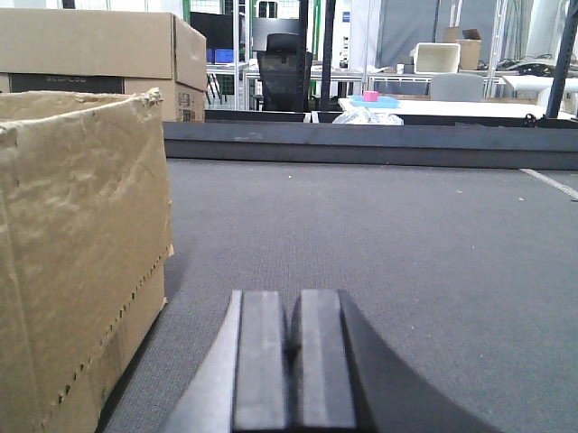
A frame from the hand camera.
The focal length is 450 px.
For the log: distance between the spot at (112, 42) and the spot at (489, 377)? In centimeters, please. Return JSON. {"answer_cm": 87.6}
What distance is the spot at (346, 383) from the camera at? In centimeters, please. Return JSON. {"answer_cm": 8.1}
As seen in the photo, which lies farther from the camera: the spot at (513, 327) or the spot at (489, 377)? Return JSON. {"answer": "spot at (513, 327)"}
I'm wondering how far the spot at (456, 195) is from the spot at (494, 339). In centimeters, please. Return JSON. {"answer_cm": 42.2}
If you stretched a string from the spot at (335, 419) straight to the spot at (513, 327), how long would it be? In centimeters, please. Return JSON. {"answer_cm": 39.3}
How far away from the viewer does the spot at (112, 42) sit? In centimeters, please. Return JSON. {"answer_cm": 89.8}
